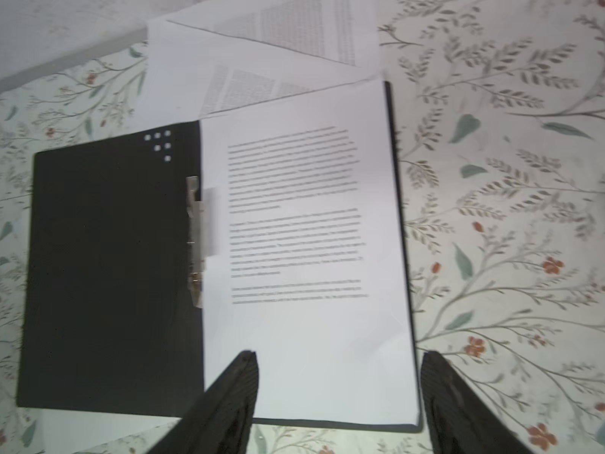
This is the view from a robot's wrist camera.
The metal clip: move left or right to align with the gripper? Right
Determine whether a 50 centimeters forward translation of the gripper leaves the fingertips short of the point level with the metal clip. Nope
